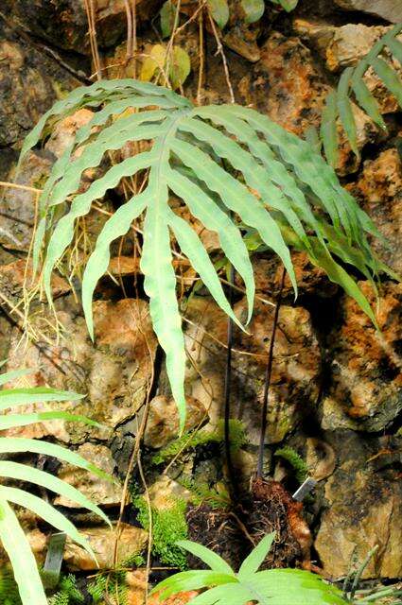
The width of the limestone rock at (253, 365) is 22 cm.
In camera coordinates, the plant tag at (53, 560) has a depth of 133 cm.
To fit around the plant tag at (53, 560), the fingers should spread 2 cm.
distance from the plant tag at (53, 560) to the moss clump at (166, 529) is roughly 18 cm
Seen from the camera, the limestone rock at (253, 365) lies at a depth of 151 cm.
